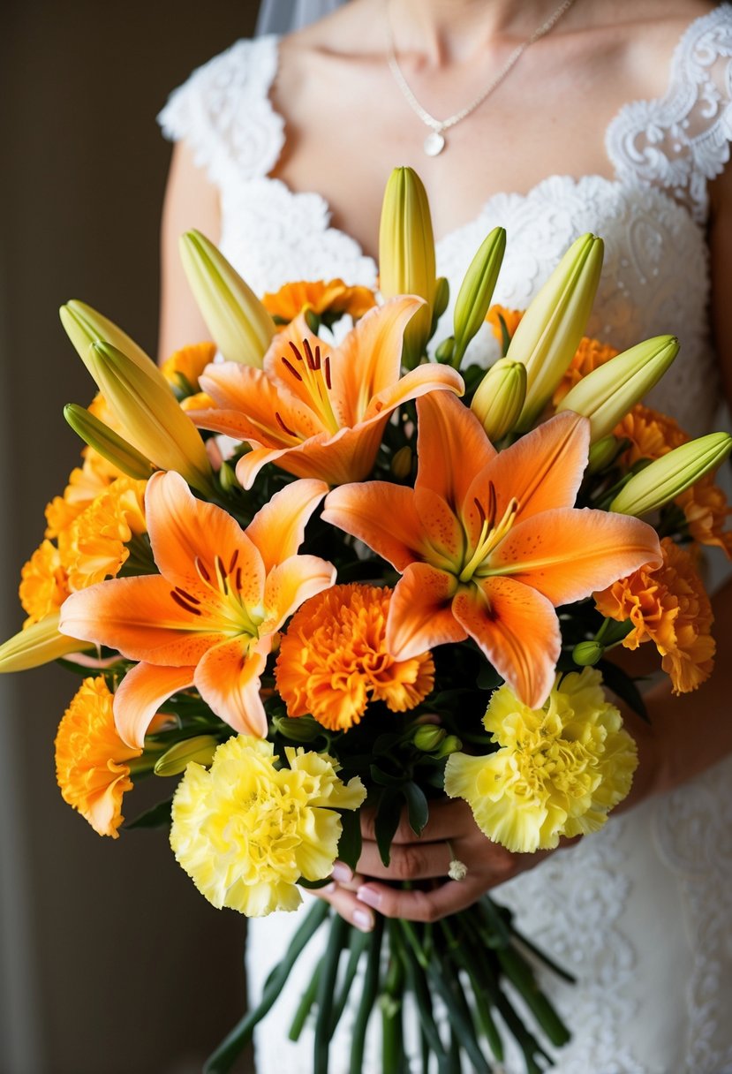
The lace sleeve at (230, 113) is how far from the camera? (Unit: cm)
97.6
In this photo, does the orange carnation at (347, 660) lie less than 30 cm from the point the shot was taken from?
no
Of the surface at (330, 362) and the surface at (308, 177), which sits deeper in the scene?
surface at (308, 177)
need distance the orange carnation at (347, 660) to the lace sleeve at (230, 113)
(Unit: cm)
50.0
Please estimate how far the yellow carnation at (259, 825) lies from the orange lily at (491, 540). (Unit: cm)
13.8
